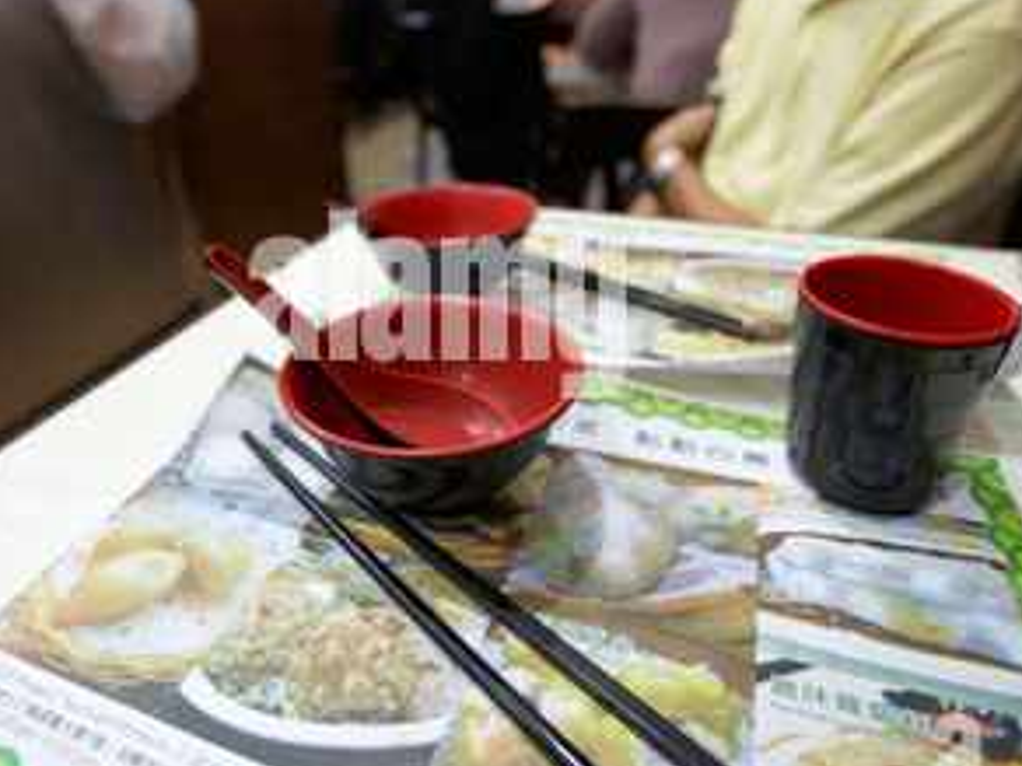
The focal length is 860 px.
**which one is more distant the spot at x=344, y=718 or the spot at x=232, y=561
A. the spot at x=344, y=718
B. the spot at x=232, y=561**
B.

**What's the spatial distance between the spot at x=344, y=718 and the black ceramic cup @ x=890, y=376?
A. 20.3 centimetres
B. 42.4 centimetres**
A.

**From the camera, how far is the black ceramic cup @ x=890, y=376?
A. 95.5 centimetres
B. 175.8 centimetres
C. 51.9 centimetres
D. 28.2 centimetres**
D.

**For this image, is the spot at x=883, y=606 less than 47 centimetres away from the camera?
A. Yes
B. No**
A.

**How much distance separates the camera from the spot at x=635, y=617?
A. 49.4 centimetres
B. 27.6 centimetres**
B.

**What is the true 3D distance from the spot at x=232, y=561 to the spot at x=883, y=606?
A. 11.1 centimetres
B. 2.9 centimetres
C. 5.7 centimetres
D. 21.9 centimetres**
D.

